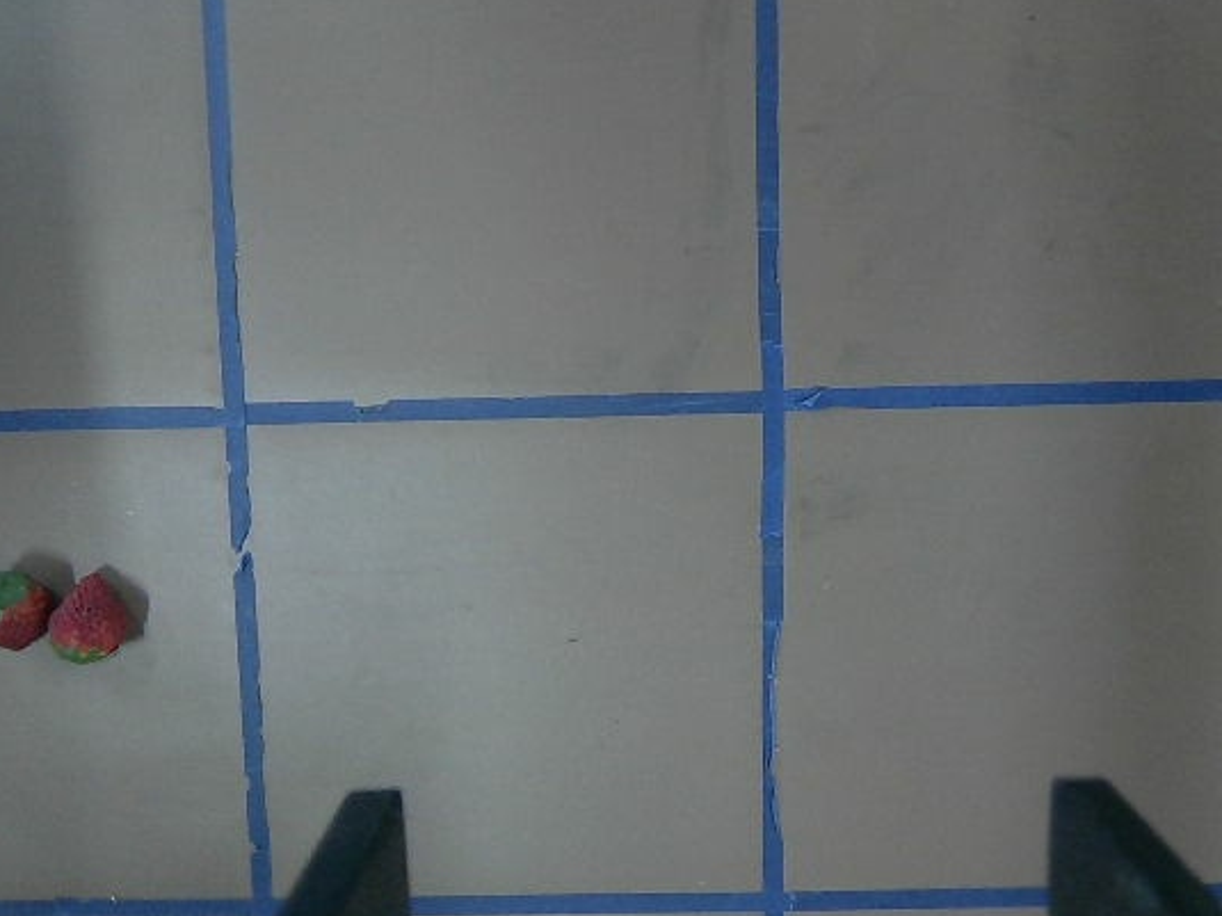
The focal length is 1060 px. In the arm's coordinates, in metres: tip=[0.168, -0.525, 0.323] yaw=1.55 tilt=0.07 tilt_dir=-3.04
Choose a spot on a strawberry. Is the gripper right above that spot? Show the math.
Strawberry: pixel (10, 606)
Spot straight below the gripper: (681, 527)
Offset right in the image ≈ -0.294 m
Offset up in the image ≈ -0.024 m
Image right, in the arm's axes = (cos(yaw), sin(yaw)) = (cos(1.55), sin(1.55)) = (0.021, 1.000)
Image up, in the arm's axes = (-sin(yaw), cos(yaw)) = (-1.000, 0.021)
Move = offset right × image right + offset up × image up = -0.294 × (0.021, 1.000) + (-0.024) × (-1.000, 0.021) = (0.018, -0.295) m
Target = tip + move = (0.168, -0.525) + (0.018, -0.295) = (0.186, -0.820) m
Length of the move = √(0.018² + (-0.295)²) = 0.296 m
Lined up (within 0.02 m)? 0.296 ≥ 0.02, so no
